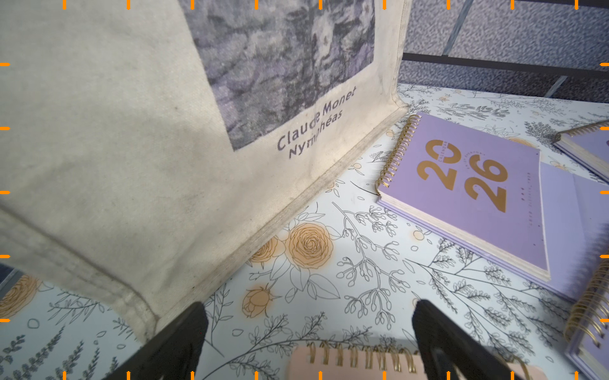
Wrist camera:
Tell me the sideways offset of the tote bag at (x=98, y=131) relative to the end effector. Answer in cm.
Left: 7.8 cm
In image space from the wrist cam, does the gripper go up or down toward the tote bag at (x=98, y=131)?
Up
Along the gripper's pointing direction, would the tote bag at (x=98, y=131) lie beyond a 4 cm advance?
Nope
